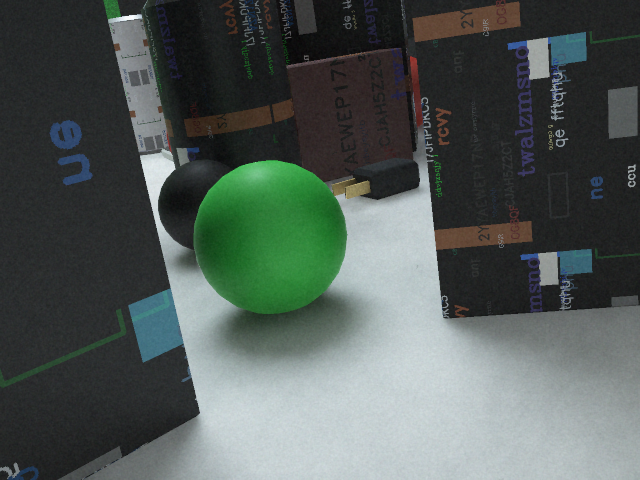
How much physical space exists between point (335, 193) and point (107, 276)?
0.714 ft

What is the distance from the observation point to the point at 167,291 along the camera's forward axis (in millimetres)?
158

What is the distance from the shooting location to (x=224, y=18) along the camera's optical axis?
12.39 inches

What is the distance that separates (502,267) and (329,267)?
0.053 metres

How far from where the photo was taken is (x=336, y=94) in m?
0.405

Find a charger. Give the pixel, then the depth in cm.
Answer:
(380, 179), 34.7 cm

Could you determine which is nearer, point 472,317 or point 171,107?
point 472,317

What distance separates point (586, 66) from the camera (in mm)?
172

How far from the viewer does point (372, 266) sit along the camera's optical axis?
0.840ft

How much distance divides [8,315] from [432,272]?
0.492 ft

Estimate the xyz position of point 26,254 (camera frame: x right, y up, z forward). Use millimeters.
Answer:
(-61, -3, 135)

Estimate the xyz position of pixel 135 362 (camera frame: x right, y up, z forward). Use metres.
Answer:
(-0.044, -0.029, 0.155)

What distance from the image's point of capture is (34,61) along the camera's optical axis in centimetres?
13.1

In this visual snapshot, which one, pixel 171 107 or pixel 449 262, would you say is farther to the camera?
pixel 171 107

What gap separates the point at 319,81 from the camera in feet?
1.308

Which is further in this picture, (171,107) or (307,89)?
(307,89)

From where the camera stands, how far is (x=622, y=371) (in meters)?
0.160
